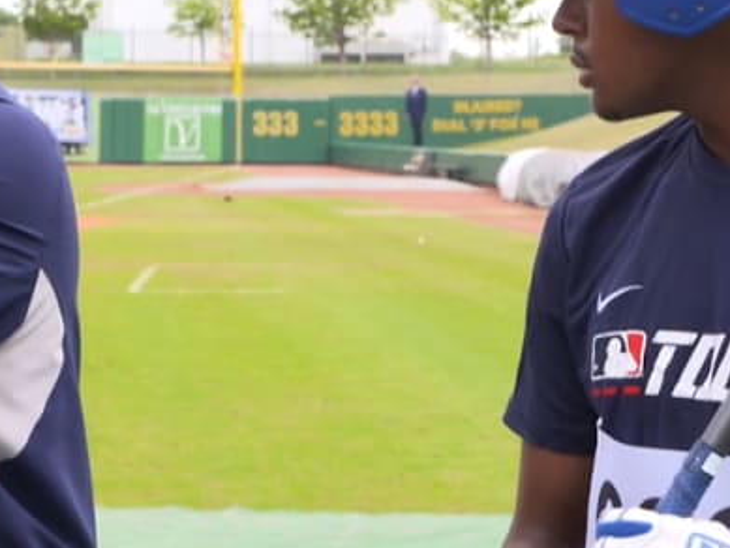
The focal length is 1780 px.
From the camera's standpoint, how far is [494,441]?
10.2 meters

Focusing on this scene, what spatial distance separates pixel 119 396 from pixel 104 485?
2833 mm

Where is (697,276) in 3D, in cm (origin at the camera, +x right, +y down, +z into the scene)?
(42, 0, 226)

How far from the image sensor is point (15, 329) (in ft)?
8.60

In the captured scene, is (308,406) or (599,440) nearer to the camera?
(599,440)

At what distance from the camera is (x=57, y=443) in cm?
265

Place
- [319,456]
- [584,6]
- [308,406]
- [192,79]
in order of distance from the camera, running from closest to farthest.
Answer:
[584,6] < [319,456] < [308,406] < [192,79]

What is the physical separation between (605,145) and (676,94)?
41.4 m

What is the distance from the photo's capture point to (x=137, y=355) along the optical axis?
13616 millimetres

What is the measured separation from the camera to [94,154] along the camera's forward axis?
2155 inches

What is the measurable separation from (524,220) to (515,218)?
511mm

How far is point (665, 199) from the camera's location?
2368 mm

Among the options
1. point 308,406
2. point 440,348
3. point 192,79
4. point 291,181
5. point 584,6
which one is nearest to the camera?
point 584,6

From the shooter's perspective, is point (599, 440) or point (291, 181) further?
point (291, 181)

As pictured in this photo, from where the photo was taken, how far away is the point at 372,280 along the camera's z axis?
19.3 m

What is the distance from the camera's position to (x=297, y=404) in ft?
37.8

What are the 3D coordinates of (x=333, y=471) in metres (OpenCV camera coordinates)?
(-0.17, 1.04, 9.30)

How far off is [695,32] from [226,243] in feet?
74.4

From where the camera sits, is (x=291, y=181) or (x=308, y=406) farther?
(x=291, y=181)

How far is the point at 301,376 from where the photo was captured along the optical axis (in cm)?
1270

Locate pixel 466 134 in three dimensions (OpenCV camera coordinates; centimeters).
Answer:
(320, -444, 5670)

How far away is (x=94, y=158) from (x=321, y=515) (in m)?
47.5

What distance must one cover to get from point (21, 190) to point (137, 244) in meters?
22.0
